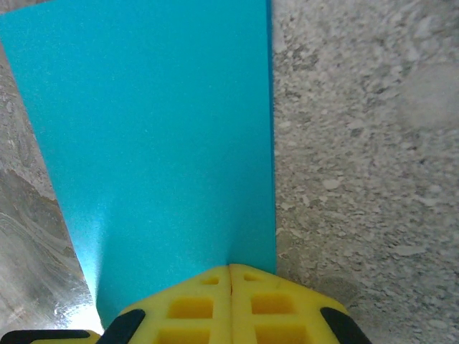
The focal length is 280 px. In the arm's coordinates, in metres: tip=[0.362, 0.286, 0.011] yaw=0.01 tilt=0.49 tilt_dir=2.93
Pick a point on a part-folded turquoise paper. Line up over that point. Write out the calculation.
Part-folded turquoise paper: pixel (147, 94)
Going straight down, the gripper lands at: (233, 278)
Gap right in the picture ≈ -0.025 m
Gap up in the picture ≈ 0.058 m
Picture right, in the arm's axes = (cos(yaw), sin(yaw)) = (cos(0.01), sin(0.01)) = (1.000, 0.010)
Picture up, in the arm's axes = (-sin(yaw), cos(yaw)) = (-0.010, 1.000)
Move = gap right · picture right + gap up · picture up = -0.025 · (1.000, 0.010) + 0.058 · (-0.010, 1.000) = (-0.026, 0.058) m
New position = tip + move = (0.362, 0.286) + (-0.026, 0.058) = (0.336, 0.344) m
Distance to move = √((-0.026)² + 0.058²) = 0.064 m
Lined up before moving (within 0.02 m)? 0.064 ≥ 0.02, so no
